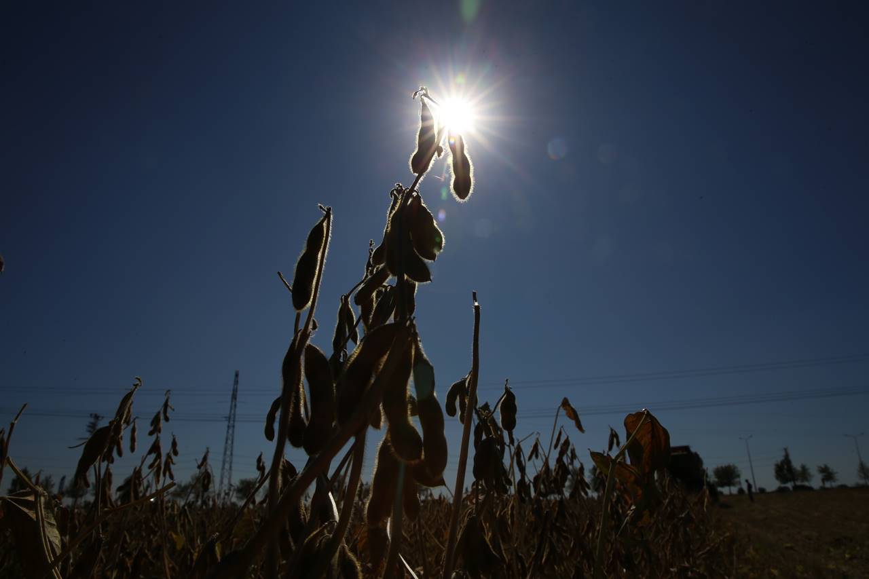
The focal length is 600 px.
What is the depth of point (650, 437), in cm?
49.7
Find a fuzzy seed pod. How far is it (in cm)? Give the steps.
Location: (400, 411)
Endpoints: (405, 349), (405, 461)
Size in pixels = 461 - 349 = 112 px
Real size: about 4.6 cm
Depth = focal length * real size / size in pixels = 600 * 4.6 / 112 = 24.6 cm
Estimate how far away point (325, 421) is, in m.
0.279
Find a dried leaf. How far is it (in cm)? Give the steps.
Location: (648, 442)
Endpoints: (638, 412), (656, 470)
Size in pixels = sqrt((656 - 638)^2 + (470 - 412)^2) = 61 px
Real size: about 5.0 cm
Depth = focal length * real size / size in pixels = 600 * 5.0 / 61 = 49.2 cm
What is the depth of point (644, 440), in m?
0.499
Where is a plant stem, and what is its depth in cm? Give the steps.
Location: (292, 392)
Endpoints: (266, 575), (328, 207)
Size in pixels = sqrt((328 - 266)^2 + (575 - 207)^2) = 373 px
Real size: about 17.3 cm
Depth = focal length * real size / size in pixels = 600 * 17.3 / 373 = 27.8 cm
